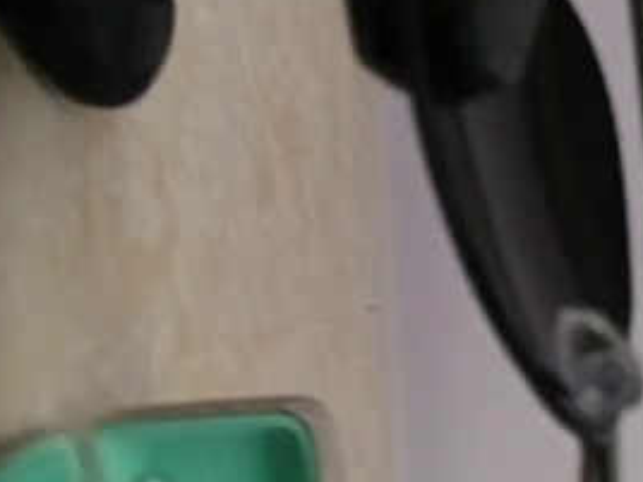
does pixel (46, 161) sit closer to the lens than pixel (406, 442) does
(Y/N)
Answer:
Y.
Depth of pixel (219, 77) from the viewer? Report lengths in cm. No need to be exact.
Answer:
50 cm.
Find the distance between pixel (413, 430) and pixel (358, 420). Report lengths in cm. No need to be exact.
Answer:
10 cm.
